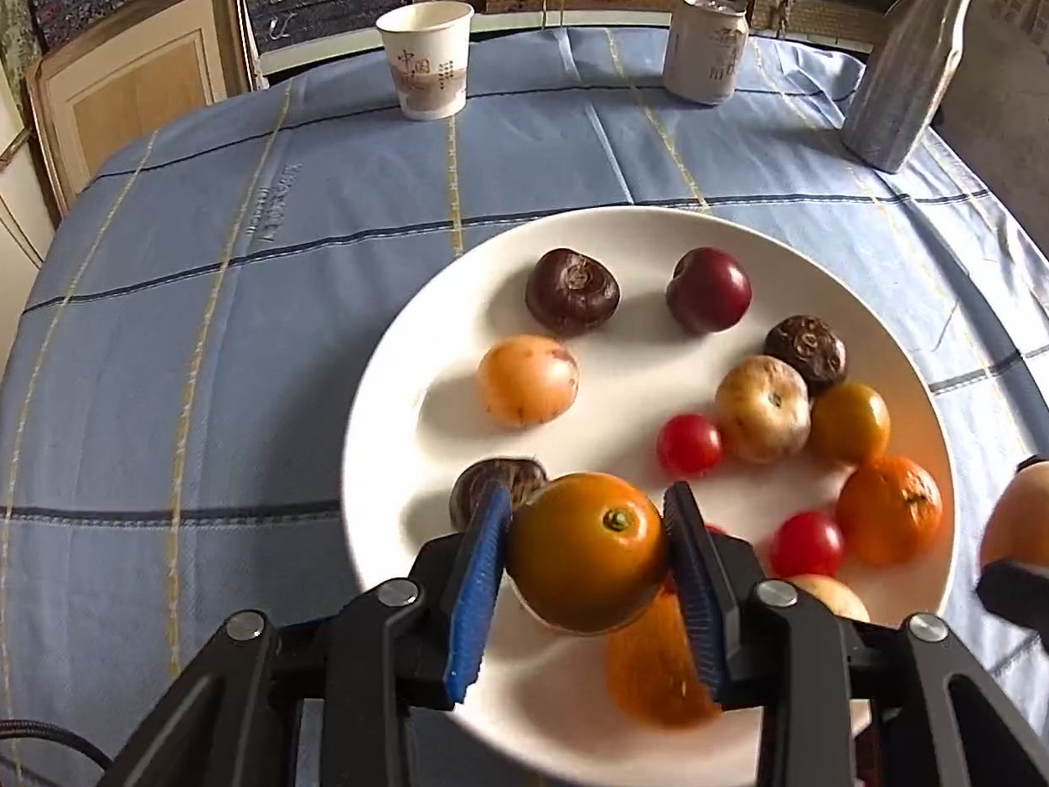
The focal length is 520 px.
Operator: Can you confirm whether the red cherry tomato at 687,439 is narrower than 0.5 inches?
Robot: no
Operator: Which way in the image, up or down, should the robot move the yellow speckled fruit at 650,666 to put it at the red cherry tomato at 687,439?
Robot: up
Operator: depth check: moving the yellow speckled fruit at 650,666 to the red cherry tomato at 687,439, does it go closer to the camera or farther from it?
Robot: farther
